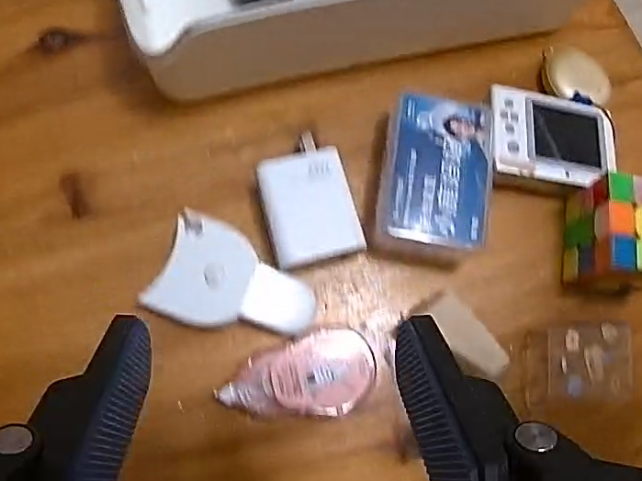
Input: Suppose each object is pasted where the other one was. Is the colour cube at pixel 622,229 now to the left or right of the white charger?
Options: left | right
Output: left
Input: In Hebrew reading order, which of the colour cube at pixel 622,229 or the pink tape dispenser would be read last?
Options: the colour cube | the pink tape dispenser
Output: the pink tape dispenser
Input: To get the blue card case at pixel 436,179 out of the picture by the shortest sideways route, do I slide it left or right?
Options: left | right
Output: right
